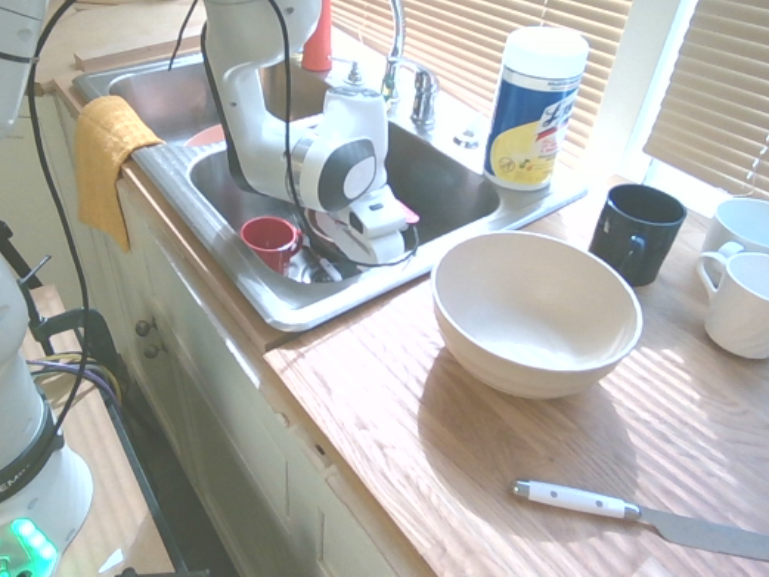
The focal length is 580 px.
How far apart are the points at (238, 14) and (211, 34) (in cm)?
7.3
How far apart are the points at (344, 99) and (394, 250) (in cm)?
20.8
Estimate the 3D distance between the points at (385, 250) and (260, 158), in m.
0.205
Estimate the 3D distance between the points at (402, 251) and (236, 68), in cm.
33.7
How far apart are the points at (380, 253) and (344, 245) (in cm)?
10.6
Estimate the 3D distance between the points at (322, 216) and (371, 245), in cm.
16.7
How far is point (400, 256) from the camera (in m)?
0.773
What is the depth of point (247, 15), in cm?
50.0
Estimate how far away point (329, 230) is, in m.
0.895
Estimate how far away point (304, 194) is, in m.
0.683
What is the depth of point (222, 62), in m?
0.585
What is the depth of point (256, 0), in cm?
49.1
